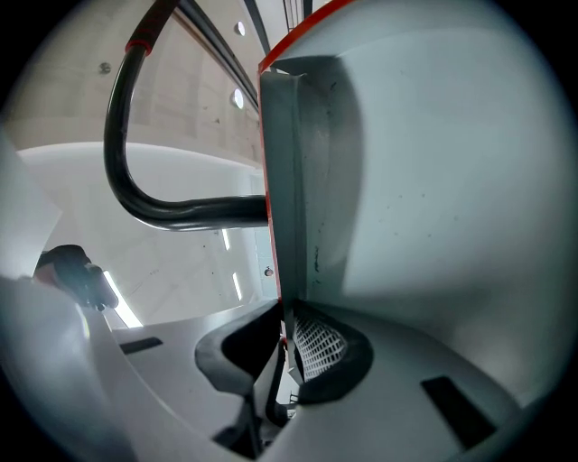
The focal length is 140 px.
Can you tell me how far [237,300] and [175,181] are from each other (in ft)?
16.856

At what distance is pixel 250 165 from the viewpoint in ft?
12.203

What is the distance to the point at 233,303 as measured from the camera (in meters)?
5.397

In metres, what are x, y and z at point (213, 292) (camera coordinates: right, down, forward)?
(-2.624, 2.145, 4.278)

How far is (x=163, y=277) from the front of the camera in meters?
2.478

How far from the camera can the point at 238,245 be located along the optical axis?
5.237 m

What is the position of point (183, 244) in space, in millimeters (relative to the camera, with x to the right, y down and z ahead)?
(-2823, 311, 3189)

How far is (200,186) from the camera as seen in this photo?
325.3 centimetres

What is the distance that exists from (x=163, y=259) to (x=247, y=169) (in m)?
3.566

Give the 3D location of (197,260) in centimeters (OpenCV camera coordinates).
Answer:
(-273.9, 84.3, 366.9)

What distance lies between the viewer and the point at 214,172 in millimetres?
3642

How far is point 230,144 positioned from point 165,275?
14.789ft

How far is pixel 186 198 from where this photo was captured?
288.7 centimetres

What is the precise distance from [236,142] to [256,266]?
4.948 m

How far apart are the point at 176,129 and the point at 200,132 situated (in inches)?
30.72

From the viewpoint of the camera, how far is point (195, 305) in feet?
10.997

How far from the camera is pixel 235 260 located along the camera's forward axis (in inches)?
209.43
